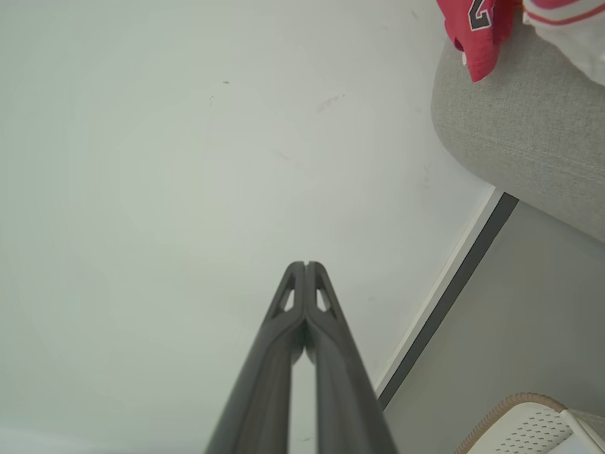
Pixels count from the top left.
(1) Can you tell how much farther the camera is from the point at (50, 144) than from the jersey near (477, 24)?
Solution: 30.1 cm
(2) For my depth test, please say which of the point at (513, 176) and the point at (213, 226) is the farther object.
Solution: the point at (213, 226)
(3) What's the camera depth reading for the point at (553, 113)?
Solution: 20.8 cm
(4) In this picture, how far from the camera is the point at (188, 348)?
Solution: 70.4 cm
(5) Say whether the point at (142, 58) sits closer to the lens than the point at (251, 303) does. (Y/N)
Solution: Y
